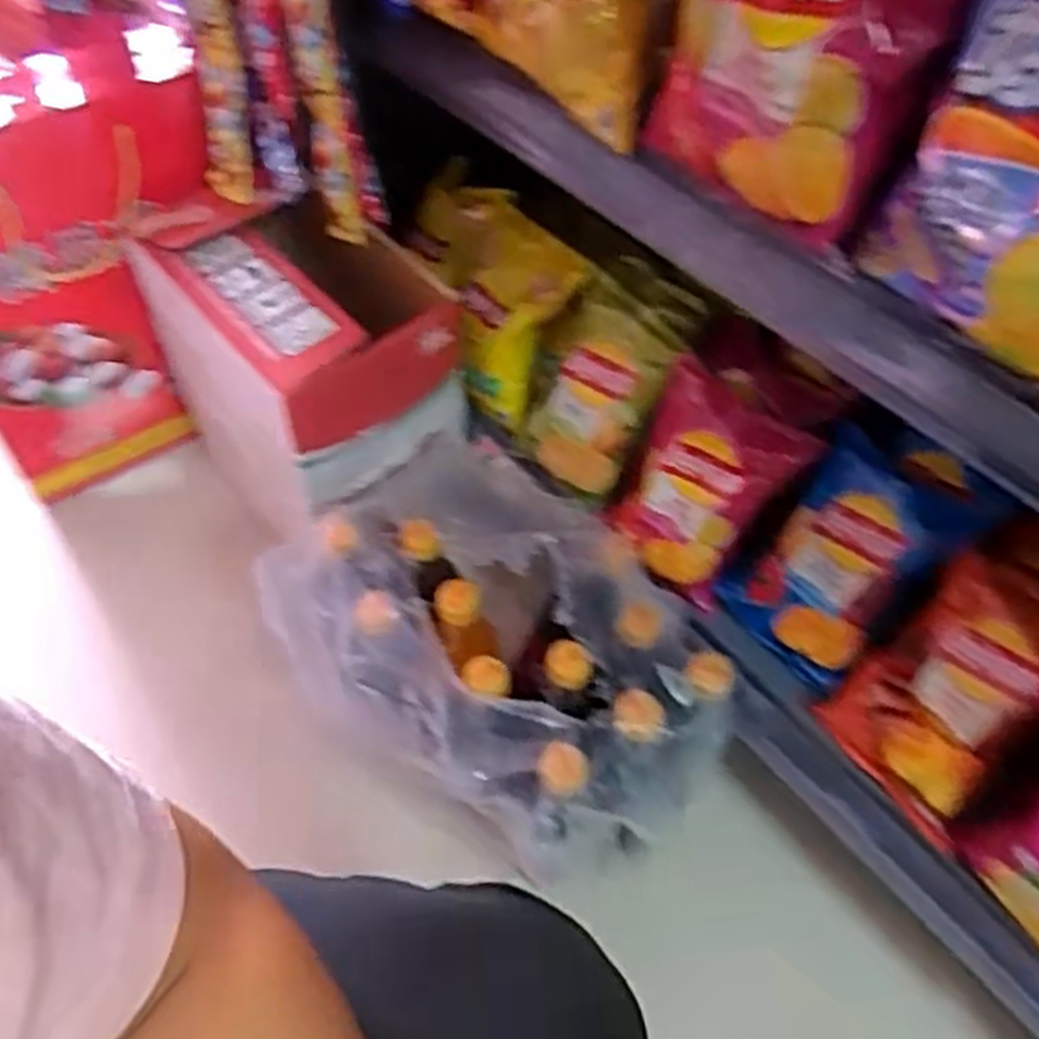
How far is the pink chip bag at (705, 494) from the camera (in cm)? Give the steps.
Edge pixels: (754, 399), (645, 569)
Actual size ~ 16.9 cm
Apparent size = sqrt((754 - 645)**2 + (569 - 399)**2) = 202 px
Focal length ~ 920 px
Depth = focal length * actual size / apparent size = 920 * 16.9 / 202 = 77.0 cm
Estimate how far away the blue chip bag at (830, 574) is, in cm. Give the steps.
Edge pixels: (904, 476), (765, 648)
Actual size ~ 18.4 cm
Apparent size = sqrt((904 - 765)**2 + (648 - 476)**2) = 221 px
Depth = focal length * actual size / apparent size = 920 * 18.4 / 221 = 76.6 cm
